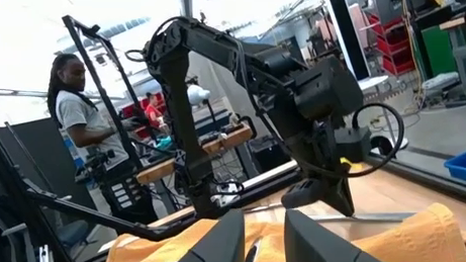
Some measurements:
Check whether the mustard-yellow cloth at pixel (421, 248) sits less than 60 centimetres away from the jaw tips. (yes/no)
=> Yes.
